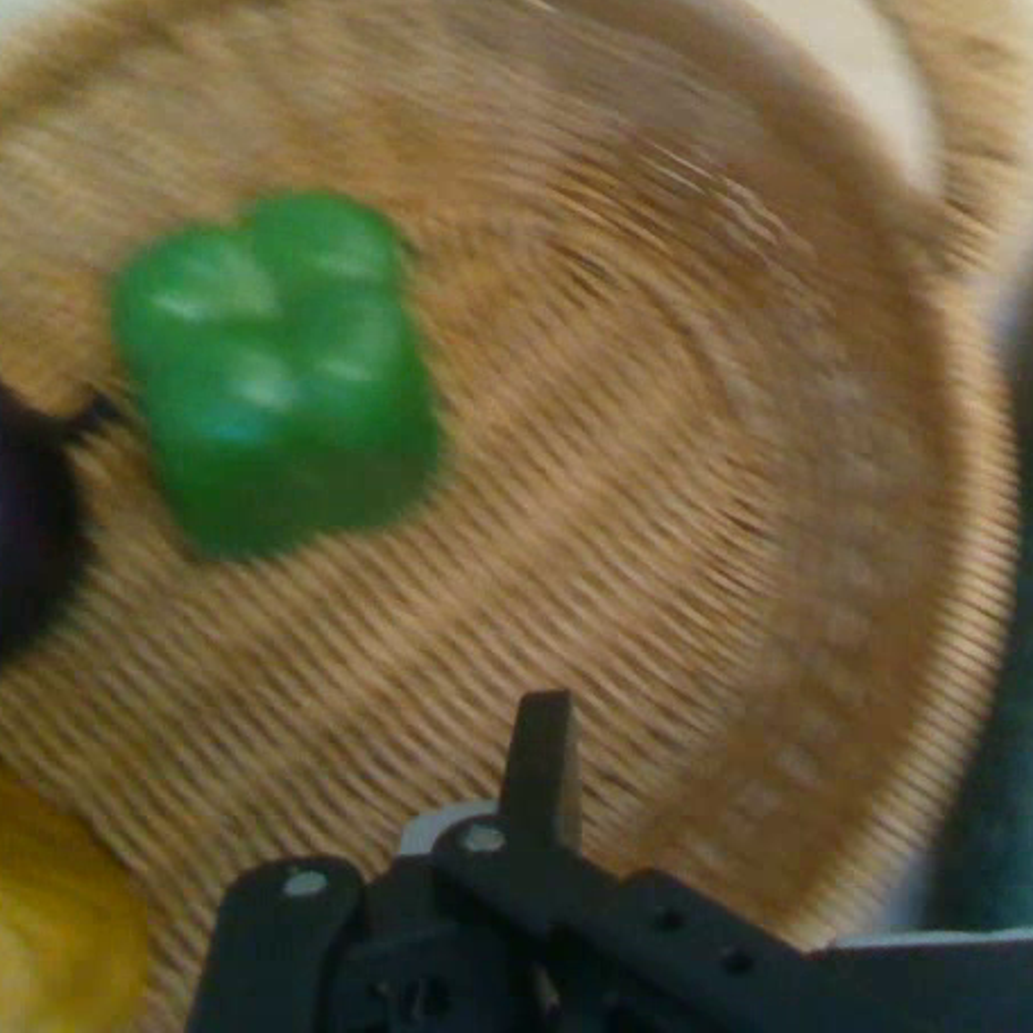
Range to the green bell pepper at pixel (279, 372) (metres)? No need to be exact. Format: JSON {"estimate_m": 0.26}
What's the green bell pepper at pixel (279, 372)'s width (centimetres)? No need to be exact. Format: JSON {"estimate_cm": 6}
